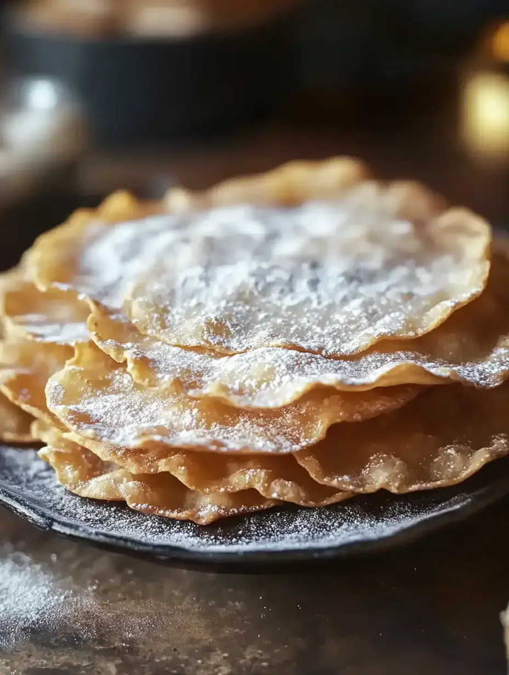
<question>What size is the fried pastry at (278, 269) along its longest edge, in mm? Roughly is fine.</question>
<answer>Somewhere around 150mm.</answer>
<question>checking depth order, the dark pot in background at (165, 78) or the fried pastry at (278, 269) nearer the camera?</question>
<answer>Going with the fried pastry.</answer>
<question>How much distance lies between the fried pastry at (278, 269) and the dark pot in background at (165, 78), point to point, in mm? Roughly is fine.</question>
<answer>It's about 267mm.</answer>
